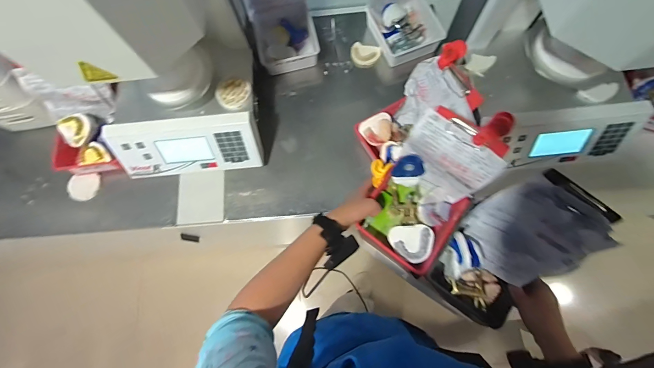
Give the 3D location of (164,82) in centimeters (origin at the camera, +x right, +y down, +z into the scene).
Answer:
(-34.4, -21.5, 64.6)

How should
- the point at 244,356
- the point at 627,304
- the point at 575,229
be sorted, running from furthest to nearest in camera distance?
the point at 627,304 > the point at 575,229 > the point at 244,356

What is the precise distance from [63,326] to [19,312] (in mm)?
224

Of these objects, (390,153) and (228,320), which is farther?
(390,153)

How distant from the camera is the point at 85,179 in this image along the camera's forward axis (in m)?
0.779

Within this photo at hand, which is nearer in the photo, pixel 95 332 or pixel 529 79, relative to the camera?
pixel 529 79

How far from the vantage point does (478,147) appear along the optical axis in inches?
18.58

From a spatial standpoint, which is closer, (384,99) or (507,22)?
(507,22)

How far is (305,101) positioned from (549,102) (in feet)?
1.948

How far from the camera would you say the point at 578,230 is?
1.479 ft

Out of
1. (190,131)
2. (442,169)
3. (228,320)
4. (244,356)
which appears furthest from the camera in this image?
(190,131)

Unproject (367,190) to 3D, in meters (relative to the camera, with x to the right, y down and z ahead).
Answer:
(0.079, 0.013, 0.603)

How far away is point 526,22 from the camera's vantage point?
2.248ft

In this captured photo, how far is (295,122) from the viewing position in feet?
2.683

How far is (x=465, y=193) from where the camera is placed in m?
0.562

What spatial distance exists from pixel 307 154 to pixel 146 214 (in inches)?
17.67

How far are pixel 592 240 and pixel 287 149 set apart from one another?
2.041ft

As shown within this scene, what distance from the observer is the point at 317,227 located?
49.6 centimetres

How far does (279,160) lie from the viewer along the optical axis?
2.558ft

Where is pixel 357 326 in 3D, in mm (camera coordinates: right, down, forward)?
(55, 254, 542)

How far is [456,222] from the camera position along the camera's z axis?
1.793ft

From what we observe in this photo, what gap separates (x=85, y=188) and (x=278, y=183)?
488 millimetres

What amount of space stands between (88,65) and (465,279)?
696 millimetres
